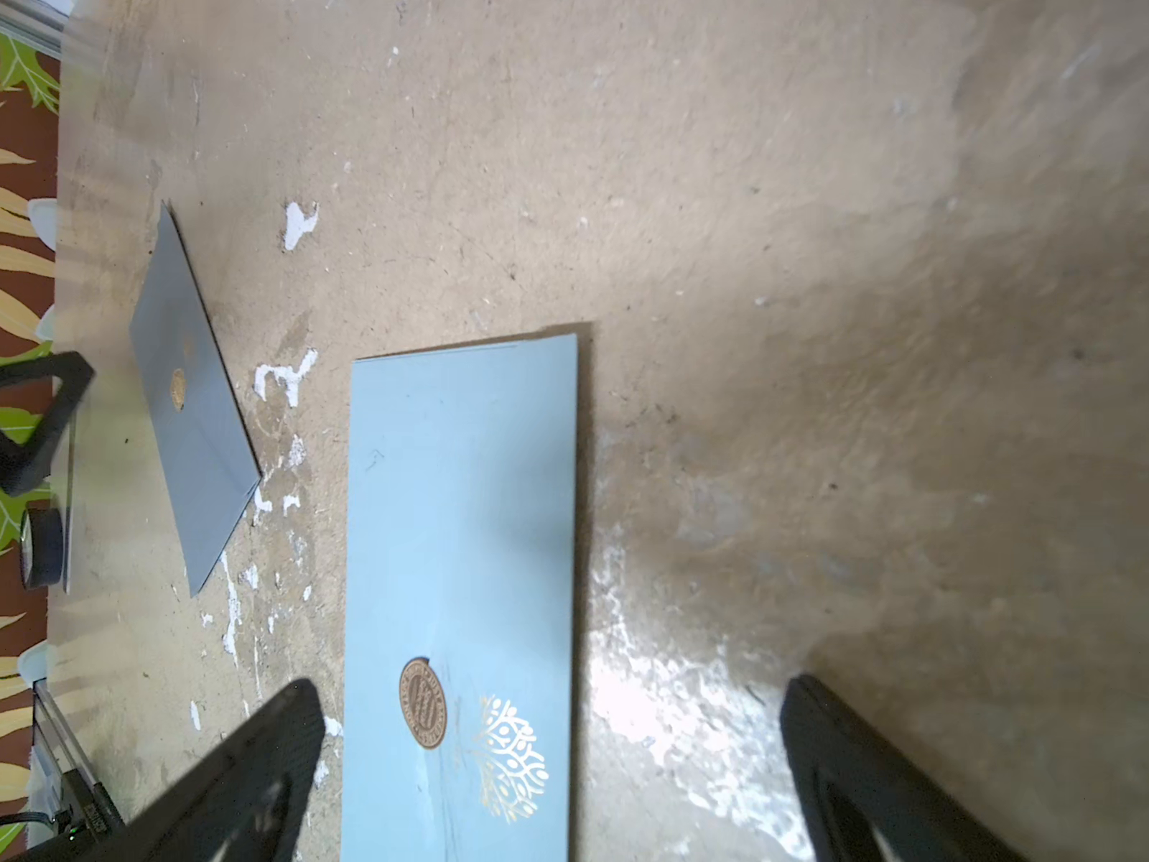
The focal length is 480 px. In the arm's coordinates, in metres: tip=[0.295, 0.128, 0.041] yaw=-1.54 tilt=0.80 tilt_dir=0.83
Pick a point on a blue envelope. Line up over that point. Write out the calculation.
Blue envelope: at (462, 417)
Where the gripper would land: (629, 652)
Gap right in the picture ≈ -0.058 m
Gap up in the picture ≈ 0.058 m
Picture right, in the arm's axes = (cos(yaw), sin(yaw)) = (cos(-1.54), sin(-1.54)) = (0.031, -1.000)
Picture up, in the arm's axes = (-sin(yaw), cos(yaw)) = (1.000, 0.031)
Move = gap right * picture right + gap up * picture up = -0.058 * (0.031, -1.000) + 0.058 * (1.000, 0.031) = (0.056, 0.060) m
Target = tip + move = (0.295, 0.128) + (0.056, 0.060) = (0.351, 0.188) m
Length of the move = sqrt(0.056^2 + 0.060^2) = 0.082 m
Lined up already (within 0.02 m)? 0.082 >= 0.02, so no
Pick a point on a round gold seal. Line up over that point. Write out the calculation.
Round gold seal: at (419, 687)
Where the gripper would land: (629, 652)
Gap right in the picture ≈ -0.081 m
Gap up in the picture ≈ -0.029 m
Picture right, in the arm's axes = (cos(yaw), sin(yaw)) = (cos(-1.54), sin(-1.54)) = (0.031, -1.000)
Picture up, in the arm's axes = (-sin(yaw), cos(yaw)) = (1.000, 0.031)
Move = gap right * picture right + gap up * picture up = -0.081 * (0.031, -1.000) + (-0.029) * (1.000, 0.031) = (-0.032, 0.080) m
Target = tip + move = (0.295, 0.128) + (-0.032, 0.080) = (0.263, 0.208) m
Length of the move = sqrt((-0.032)^2 + 0.080^2) = 0.086 m
Lined up already (within 0.02 m)? 0.086 >= 0.02, so no
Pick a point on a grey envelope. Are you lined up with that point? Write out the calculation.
Grey envelope: at (204, 444)
Where the gripper would land: (629, 652)
Gap right in the picture ≈ -0.277 m
Gap up in the picture ≈ 0.053 m
Picture right, in the arm's axes = (cos(yaw), sin(yaw)) = (cos(-1.54), sin(-1.54)) = (0.031, -1.000)
Picture up, in the arm's axes = (-sin(yaw), cos(yaw)) = (1.000, 0.031)
Move = gap right * picture right + gap up * picture up = -0.277 * (0.031, -1.000) + 0.053 * (1.000, 0.031) = (0.044, 0.279) m
Target = tip + move = (0.295, 0.128) + (0.044, 0.279) = (0.339, 0.407) m
Length of the move = sqrt(0.044^2 + 0.279^2) = 0.282 m
Lined up (within 0.02 m)? 0.282 >= 0.02, so no
